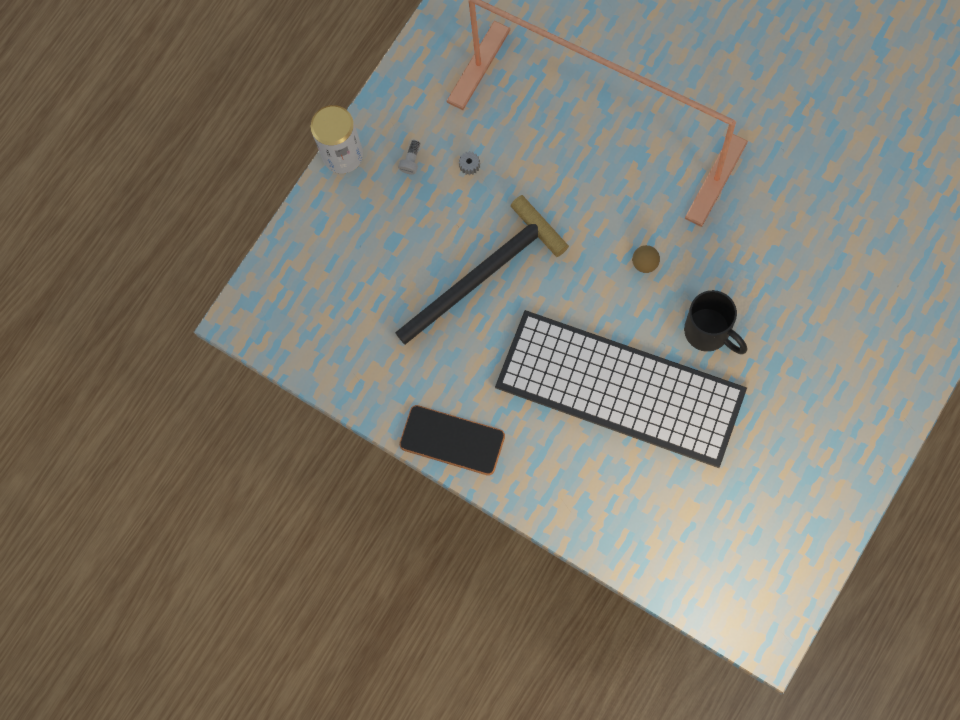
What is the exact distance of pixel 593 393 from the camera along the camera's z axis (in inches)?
86.17

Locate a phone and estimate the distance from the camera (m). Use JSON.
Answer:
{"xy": [452, 440], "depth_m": 2.190}

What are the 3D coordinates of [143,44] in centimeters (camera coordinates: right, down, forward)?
(-76.6, -71.8, 329.9)

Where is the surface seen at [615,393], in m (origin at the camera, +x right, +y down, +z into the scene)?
(0.204, 0.051, 2.187)

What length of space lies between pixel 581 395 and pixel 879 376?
17.77 inches

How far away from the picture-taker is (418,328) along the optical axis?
2.223 m

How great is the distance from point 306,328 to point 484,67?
0.513m

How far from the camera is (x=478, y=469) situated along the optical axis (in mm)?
2177

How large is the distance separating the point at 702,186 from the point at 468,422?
523mm

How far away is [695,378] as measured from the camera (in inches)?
86.09

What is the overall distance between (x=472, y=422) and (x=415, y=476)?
2.751ft

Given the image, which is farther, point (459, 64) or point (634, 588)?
point (459, 64)

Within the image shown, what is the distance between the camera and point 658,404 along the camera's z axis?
85.80 inches

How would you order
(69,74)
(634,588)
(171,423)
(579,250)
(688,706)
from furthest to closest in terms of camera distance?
(69,74), (171,423), (688,706), (579,250), (634,588)

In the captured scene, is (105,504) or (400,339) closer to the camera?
(400,339)

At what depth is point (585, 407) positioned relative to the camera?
86.10 inches

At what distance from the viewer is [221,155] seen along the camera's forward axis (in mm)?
3219

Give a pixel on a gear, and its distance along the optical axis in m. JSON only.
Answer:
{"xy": [469, 159], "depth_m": 2.300}

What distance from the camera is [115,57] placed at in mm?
3294
